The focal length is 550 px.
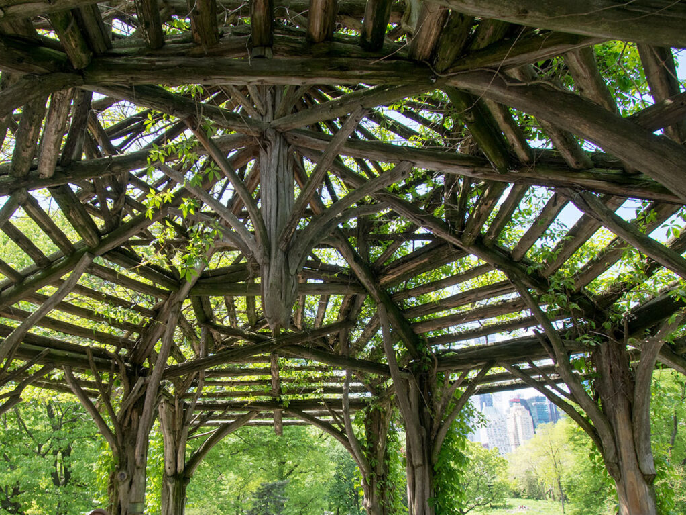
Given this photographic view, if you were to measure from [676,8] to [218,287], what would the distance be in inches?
179

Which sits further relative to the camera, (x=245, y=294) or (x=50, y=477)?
(x=50, y=477)

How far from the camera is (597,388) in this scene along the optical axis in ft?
16.9

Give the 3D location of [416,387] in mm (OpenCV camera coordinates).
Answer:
(788, 1440, 6285)

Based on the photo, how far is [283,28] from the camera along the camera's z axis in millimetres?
2958

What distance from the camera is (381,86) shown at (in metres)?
3.16

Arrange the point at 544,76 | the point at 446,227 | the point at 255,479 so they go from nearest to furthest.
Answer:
1. the point at 544,76
2. the point at 446,227
3. the point at 255,479

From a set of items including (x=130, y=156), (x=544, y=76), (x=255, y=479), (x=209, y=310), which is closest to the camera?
(x=544, y=76)

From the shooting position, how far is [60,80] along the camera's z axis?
2.63 m

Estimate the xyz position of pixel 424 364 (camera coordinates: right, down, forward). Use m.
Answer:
(0.88, 1.19, 6.33)

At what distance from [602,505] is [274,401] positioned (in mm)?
15580

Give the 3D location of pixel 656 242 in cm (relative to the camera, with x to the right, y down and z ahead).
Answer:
(177, -9, 344)

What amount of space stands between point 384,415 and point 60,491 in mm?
7536

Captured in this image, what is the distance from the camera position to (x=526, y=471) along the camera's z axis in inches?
1472

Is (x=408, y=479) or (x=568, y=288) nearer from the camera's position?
(x=568, y=288)

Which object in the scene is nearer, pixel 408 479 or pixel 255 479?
pixel 408 479

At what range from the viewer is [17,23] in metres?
2.42

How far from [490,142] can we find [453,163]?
29 cm

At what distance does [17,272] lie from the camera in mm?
4578

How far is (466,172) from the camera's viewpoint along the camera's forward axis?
372 cm

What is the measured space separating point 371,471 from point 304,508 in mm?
8337

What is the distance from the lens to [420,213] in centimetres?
452

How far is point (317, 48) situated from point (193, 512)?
15.4m
